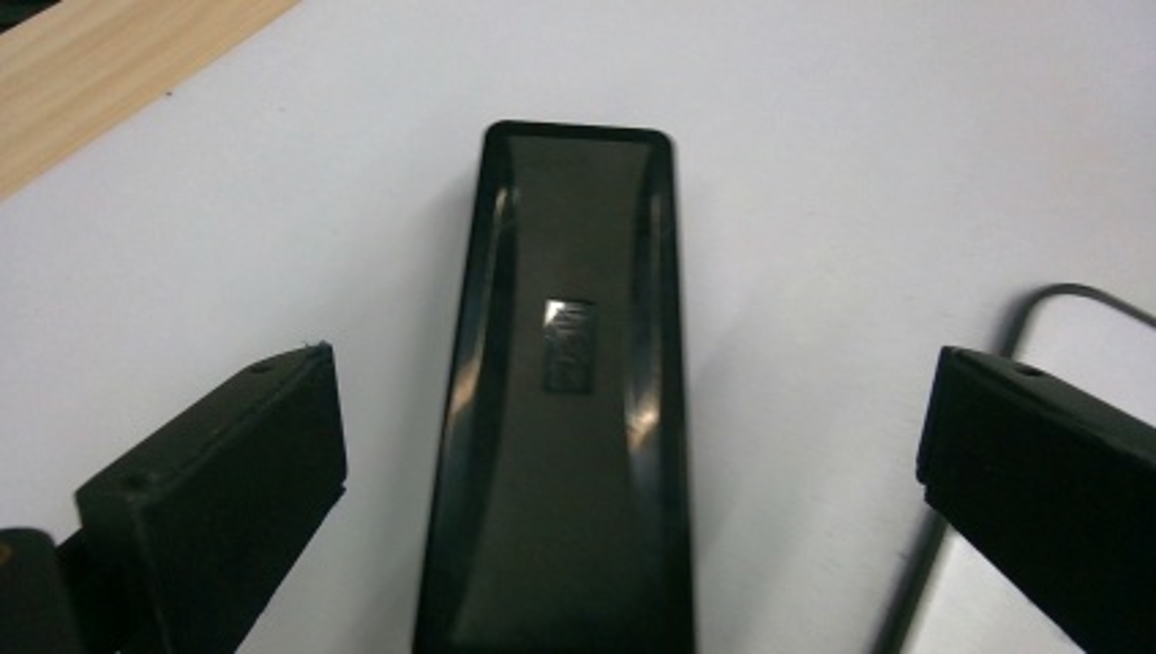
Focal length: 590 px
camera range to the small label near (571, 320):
0.127 meters.
